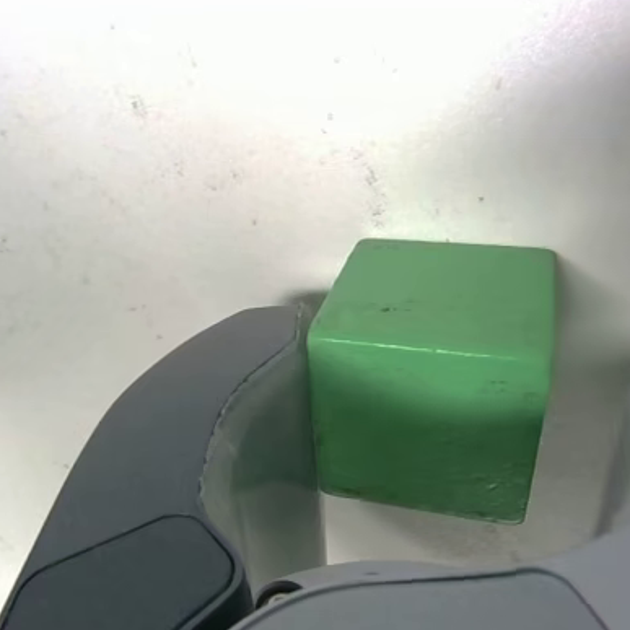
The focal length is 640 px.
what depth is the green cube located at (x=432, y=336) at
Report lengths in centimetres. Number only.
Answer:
10
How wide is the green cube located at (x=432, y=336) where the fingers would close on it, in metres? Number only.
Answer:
0.04
